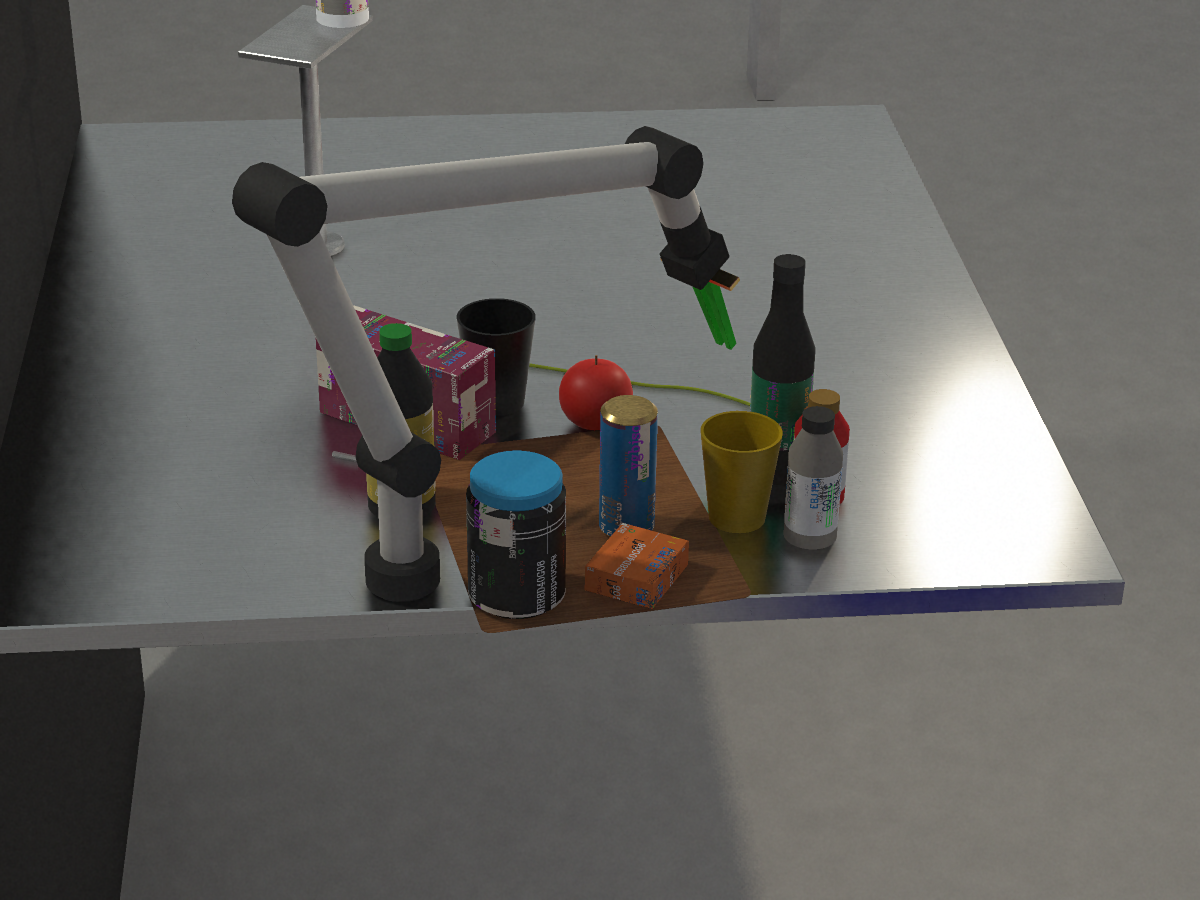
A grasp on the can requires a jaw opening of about 0.05 metres.
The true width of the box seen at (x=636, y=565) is 0.08 metres.
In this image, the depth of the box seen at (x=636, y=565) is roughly 2.12 metres.
